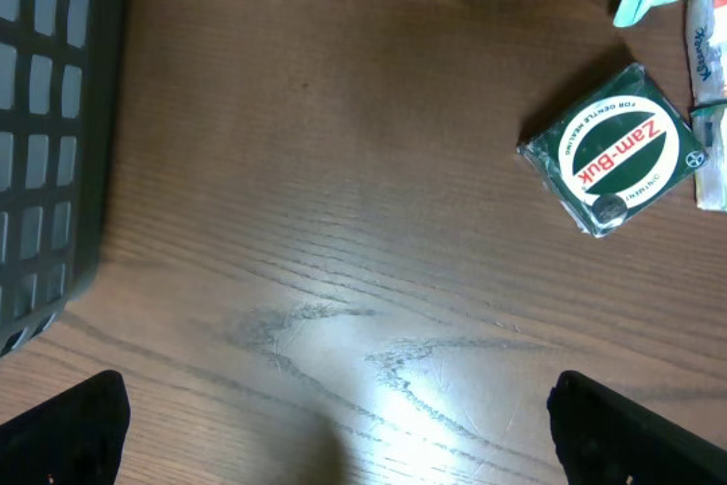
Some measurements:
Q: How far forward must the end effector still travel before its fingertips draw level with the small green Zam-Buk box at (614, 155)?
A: roughly 14.3 cm
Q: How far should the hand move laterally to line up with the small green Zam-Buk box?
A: right 14.0 cm
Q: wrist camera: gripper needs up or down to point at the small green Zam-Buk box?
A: up
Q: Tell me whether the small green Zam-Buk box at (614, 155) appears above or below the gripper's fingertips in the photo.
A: above
